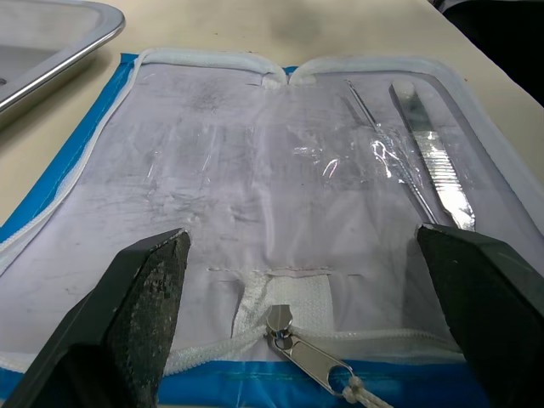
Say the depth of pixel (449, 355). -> It's roughly 0.084 m from the lens.
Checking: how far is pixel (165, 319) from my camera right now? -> Roughly 0.075 m from the viewpoint.
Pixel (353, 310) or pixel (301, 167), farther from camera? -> Pixel (301, 167) is further away.
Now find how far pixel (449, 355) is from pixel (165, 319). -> Roughly 0.070 m.
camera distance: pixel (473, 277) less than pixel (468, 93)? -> yes
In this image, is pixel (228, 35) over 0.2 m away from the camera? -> yes
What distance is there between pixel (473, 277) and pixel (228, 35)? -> 0.239 m or so.
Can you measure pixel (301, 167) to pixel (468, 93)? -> My estimate is 0.108 m.
